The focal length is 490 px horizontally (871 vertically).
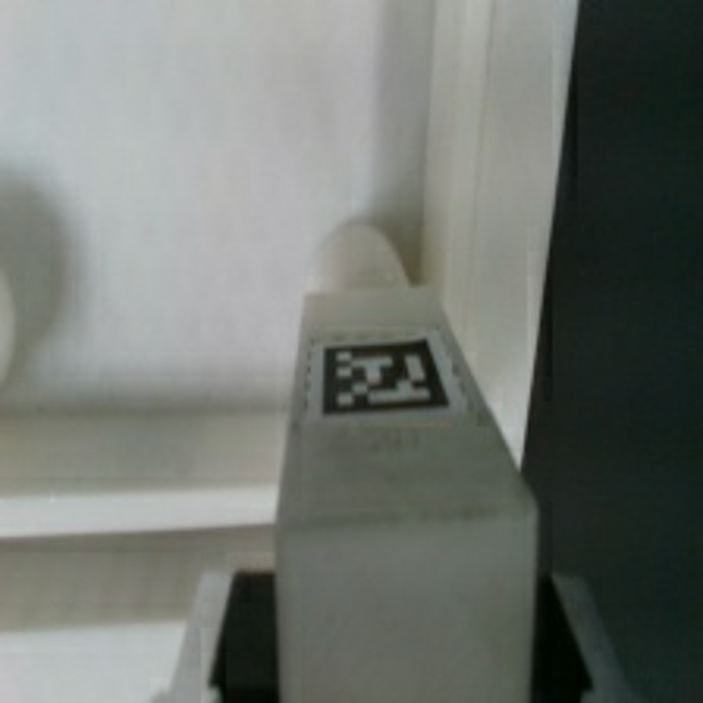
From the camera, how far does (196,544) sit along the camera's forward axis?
14.9 cm

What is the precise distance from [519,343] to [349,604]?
0.09 meters

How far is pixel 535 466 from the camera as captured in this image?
180mm

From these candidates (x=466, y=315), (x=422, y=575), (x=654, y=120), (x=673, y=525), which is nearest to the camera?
(x=422, y=575)

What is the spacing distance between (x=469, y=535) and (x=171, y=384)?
117 mm

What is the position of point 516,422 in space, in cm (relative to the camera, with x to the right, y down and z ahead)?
(4.5, 1.2, 14.1)

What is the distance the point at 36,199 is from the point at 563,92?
140 millimetres

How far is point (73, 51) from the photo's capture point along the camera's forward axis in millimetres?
130

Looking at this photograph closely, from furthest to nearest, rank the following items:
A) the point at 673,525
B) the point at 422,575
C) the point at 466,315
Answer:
the point at 673,525
the point at 466,315
the point at 422,575

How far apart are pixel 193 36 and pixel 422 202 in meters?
0.07

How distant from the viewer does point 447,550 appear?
6.1cm

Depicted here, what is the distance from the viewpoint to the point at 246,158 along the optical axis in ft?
0.46

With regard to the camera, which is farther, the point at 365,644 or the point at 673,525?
the point at 673,525

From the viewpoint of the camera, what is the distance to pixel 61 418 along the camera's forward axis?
15.2 centimetres

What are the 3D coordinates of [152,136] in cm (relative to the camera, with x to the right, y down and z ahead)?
(-5.6, -3.2, 13.7)

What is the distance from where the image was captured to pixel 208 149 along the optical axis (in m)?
0.14

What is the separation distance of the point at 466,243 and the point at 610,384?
81 mm

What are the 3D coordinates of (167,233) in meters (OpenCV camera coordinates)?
(-0.054, -0.018, 0.143)

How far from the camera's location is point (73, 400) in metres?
0.15

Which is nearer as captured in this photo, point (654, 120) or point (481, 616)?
point (481, 616)

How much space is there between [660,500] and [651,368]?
0.04 metres

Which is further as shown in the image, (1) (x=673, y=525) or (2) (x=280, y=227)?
(1) (x=673, y=525)

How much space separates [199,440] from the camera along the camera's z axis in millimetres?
153
